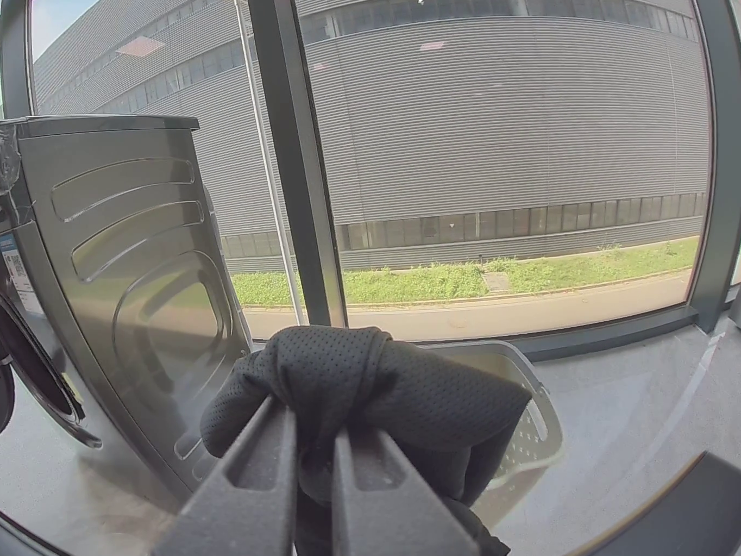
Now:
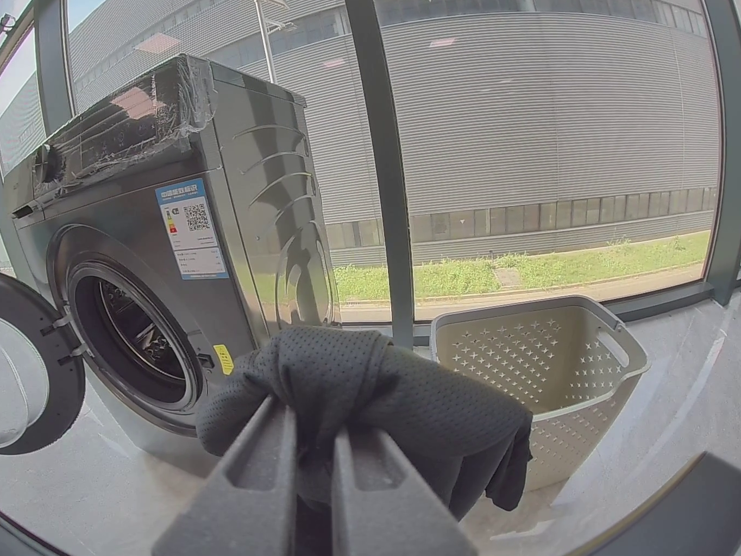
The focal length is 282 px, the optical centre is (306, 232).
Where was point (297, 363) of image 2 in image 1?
on the gripper
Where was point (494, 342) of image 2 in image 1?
hidden
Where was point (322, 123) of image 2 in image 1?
[242, 139]
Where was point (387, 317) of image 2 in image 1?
hidden
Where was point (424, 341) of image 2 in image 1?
hidden
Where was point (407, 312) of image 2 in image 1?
hidden
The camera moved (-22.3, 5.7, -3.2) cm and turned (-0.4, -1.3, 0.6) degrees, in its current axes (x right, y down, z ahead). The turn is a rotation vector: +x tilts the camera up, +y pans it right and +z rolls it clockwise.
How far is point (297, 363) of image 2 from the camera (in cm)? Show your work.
In image 1: it moves with the camera, so can't triangulate
Estimated depth ≈ 7.3 cm
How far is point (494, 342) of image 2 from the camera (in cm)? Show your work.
In image 1: hidden, so can't triangulate
Estimated depth ≈ 52.7 cm
